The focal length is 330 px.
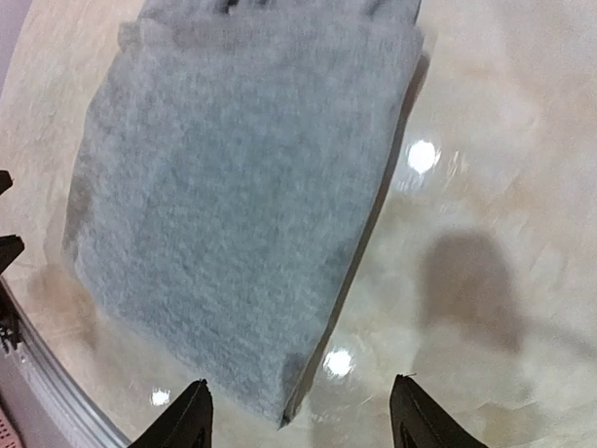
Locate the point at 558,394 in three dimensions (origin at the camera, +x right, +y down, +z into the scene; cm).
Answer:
(12.2, 7.9, 10.8)

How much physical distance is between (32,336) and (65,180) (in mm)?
240

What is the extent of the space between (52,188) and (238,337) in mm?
264

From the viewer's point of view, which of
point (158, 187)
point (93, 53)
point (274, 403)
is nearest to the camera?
point (274, 403)

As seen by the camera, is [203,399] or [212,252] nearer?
[203,399]

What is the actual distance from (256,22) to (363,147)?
0.098 m

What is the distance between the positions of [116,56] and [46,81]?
0.188 m

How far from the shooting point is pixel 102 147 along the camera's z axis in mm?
202

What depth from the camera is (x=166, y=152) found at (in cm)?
18.0

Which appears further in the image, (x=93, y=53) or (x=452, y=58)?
(x=93, y=53)

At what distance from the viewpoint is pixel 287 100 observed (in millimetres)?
154

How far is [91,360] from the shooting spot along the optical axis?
253 mm

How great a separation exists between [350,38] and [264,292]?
5.16 inches

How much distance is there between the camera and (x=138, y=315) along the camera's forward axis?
18.9 centimetres

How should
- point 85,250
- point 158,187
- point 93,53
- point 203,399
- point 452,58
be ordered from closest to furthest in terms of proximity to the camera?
point 203,399, point 452,58, point 158,187, point 85,250, point 93,53

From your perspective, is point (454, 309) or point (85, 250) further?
point (85, 250)

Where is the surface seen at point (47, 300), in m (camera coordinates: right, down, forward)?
(-0.280, 0.085, 0.290)

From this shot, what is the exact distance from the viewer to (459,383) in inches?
5.08

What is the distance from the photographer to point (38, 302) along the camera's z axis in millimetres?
304

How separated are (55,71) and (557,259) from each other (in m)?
0.467

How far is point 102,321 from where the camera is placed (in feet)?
0.781

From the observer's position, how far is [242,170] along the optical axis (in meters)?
0.166

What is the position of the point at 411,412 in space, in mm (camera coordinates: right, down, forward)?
(30, 49, 74)
